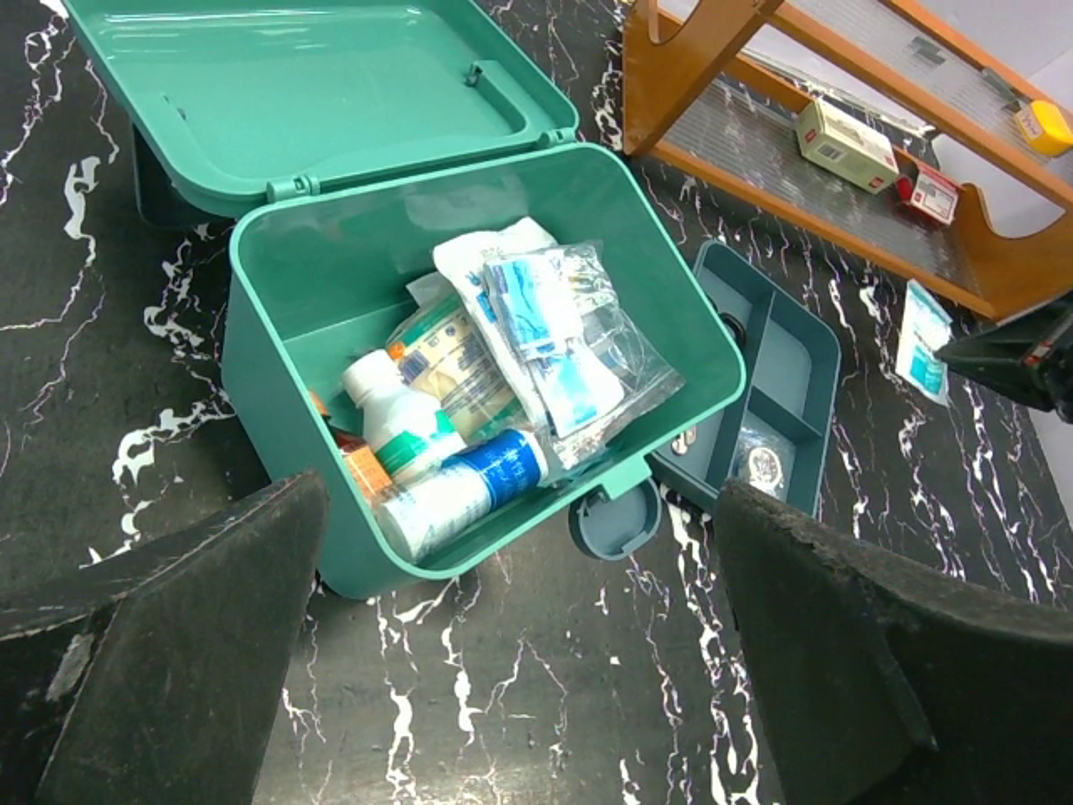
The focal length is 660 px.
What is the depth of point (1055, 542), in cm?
65.5
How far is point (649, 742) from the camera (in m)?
0.38
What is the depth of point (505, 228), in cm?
38.1
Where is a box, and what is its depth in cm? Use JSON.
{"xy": [835, 141], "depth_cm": 66.6}
